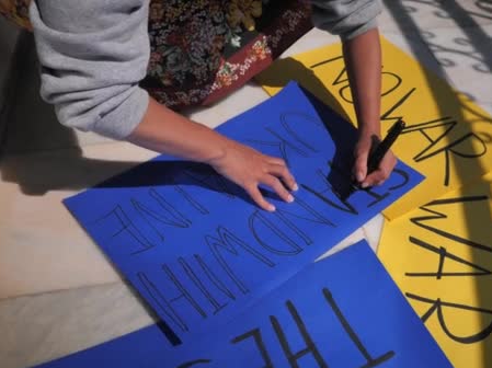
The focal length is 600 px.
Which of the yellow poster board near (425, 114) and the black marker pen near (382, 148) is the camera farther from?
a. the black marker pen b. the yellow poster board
b
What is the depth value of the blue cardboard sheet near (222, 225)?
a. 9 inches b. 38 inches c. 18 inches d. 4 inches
b
